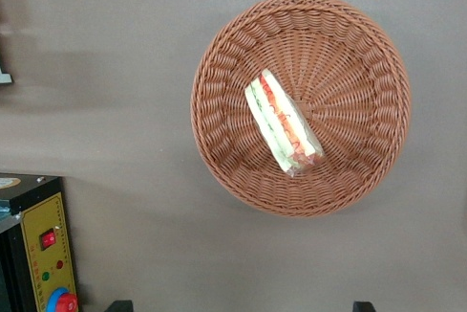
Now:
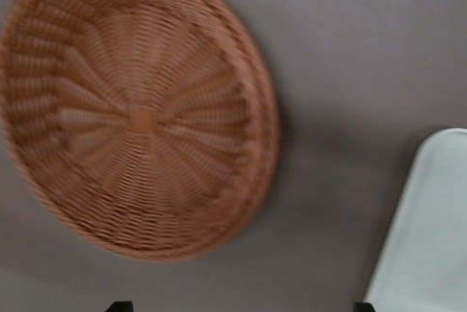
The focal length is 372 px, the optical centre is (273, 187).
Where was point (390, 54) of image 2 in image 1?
out of view
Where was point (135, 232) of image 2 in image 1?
[300, 198]
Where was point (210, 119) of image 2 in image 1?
[347, 100]
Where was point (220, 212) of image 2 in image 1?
[367, 165]
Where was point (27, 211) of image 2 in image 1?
[196, 209]
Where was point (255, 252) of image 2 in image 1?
[387, 195]
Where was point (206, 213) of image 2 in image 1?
[354, 170]
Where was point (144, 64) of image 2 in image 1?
[293, 71]
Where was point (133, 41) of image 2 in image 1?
[283, 57]
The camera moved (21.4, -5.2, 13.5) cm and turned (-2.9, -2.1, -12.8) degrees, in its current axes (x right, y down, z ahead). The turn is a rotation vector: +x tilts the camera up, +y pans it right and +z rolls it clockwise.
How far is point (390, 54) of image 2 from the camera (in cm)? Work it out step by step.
In image 1: out of view, so can't triangulate
Estimated depth: about 33.7 cm
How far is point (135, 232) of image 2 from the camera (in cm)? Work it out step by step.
In image 1: (300, 198)
Lens distortion: small
With the camera's turn undone = (300, 198) rotated by (2.9, 2.1, 12.8) degrees = (313, 187)
Parallax in x = 313 - 135 = 178 px
Pixels from centre = 313 - 273 = 40 px
Depth = (focal length * move right - pixels from centre * move ahead) / parallax = (372 * 21.4 - 40 * 13.5) / 178 = (7960.8 - 540) / 178 = 7420.8 / 178 = 41.7 cm
